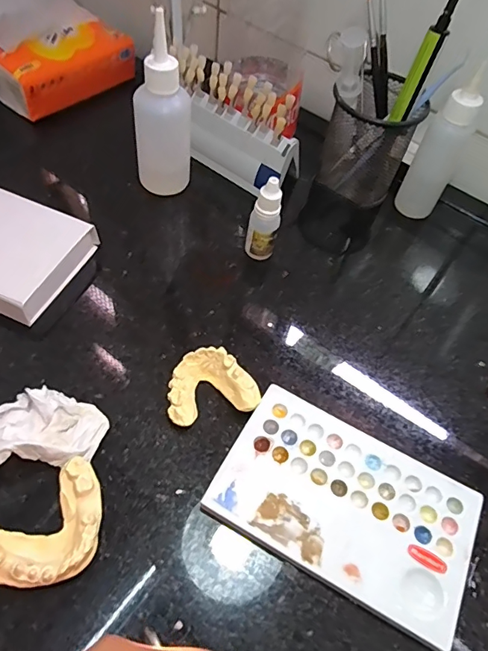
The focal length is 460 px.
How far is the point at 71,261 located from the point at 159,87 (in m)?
0.151

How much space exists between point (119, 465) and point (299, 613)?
0.446 ft

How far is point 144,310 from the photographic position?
1.174ft

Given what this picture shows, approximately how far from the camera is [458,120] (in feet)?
1.302

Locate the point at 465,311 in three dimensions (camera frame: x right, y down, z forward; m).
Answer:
(0.193, -0.012, 0.397)

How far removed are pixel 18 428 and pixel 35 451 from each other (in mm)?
25

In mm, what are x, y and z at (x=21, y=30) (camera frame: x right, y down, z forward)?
(-265, -352, 544)

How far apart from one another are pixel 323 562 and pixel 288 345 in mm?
151

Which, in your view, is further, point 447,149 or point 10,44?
point 10,44

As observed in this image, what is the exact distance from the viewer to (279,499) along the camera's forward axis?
0.905 ft

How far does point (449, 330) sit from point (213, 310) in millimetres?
196

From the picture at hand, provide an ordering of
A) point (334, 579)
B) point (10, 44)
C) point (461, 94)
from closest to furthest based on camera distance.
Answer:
1. point (334, 579)
2. point (461, 94)
3. point (10, 44)

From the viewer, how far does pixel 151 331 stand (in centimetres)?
34.8

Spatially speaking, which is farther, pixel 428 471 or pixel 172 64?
pixel 172 64

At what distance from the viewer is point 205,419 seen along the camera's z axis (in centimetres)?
31.0

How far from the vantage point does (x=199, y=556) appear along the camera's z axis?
263 millimetres

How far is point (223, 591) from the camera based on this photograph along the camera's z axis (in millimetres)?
255

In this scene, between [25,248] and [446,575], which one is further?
[25,248]

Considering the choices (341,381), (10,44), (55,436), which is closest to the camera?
(55,436)

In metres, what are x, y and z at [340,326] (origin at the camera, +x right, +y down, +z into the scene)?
(0.078, 0.001, 0.368)

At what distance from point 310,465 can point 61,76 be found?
0.553 m

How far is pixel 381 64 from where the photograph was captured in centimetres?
43.4

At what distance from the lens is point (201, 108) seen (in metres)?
0.435
